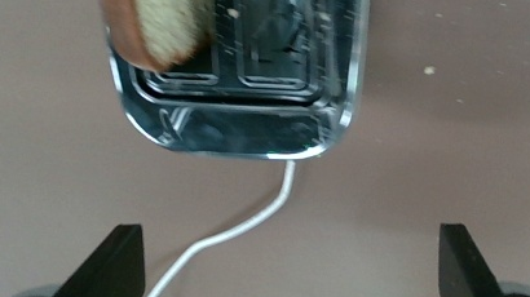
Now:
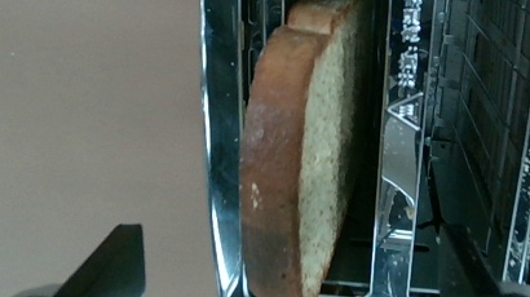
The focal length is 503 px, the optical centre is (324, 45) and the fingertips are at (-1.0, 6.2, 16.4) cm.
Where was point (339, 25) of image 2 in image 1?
out of view
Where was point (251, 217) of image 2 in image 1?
out of view
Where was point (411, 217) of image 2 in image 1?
[235, 18]
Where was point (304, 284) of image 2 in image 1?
[148, 44]
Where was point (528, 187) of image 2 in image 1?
out of view
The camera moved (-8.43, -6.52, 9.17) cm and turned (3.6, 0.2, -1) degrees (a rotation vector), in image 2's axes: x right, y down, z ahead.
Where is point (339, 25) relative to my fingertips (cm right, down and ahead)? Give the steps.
In image 1: out of view, so can't triangulate
Depth: about 17.0 cm
Right of the camera = (x - centre x) * depth / focal length = (339 - 324) * 17.0 / 503 = 0.5 cm
Down from the camera = (y - centre y) * depth / focal length = (25 - 45) * 17.0 / 503 = -0.7 cm
Offset = (right, down, depth) - fingertips = (0.5, -0.7, 17.0) - (-1.0, 6.2, 16.4) = (1.5, -6.9, 0.6) cm
Between the fingers? no
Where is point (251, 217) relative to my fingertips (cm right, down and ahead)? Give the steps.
In image 1: out of view, so can't triangulate
Depth: about 14.7 cm
Right of the camera = (x - centre x) * depth / focal length = (251 - 324) * 14.7 / 503 = -2.1 cm
Down from the camera = (y - centre y) * depth / focal length = (217 - 45) * 14.7 / 503 = 5.0 cm
Offset = (right, down, depth) - fingertips = (-2.1, 5.0, 14.7) - (-1.0, 6.2, 16.4) = (-1.1, -1.2, -1.7) cm
Between the fingers? maybe
